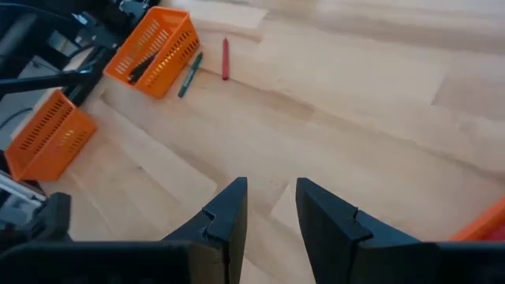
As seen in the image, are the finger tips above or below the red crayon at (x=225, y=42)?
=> The finger tips appear below the red crayon at (x=225, y=42) in the image.
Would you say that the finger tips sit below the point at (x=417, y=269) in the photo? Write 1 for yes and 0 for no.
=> 0.
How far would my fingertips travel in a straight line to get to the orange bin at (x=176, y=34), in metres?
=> Estimated at 0.368 metres.
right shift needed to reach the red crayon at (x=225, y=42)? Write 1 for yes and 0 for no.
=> 0
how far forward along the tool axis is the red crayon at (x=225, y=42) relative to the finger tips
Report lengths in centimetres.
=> Around 35.8 centimetres to go.
